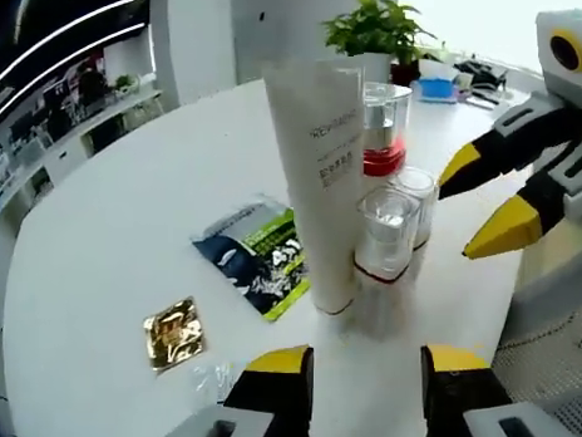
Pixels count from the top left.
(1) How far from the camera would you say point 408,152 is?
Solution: About 41 cm from the camera.
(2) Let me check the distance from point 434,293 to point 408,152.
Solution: Around 29 cm, point to point.
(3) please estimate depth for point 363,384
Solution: 16 cm, roughly.
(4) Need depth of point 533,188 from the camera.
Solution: Roughly 10 cm from the viewpoint.
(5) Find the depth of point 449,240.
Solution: I'd estimate 25 cm.
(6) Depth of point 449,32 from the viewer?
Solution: Around 146 cm.
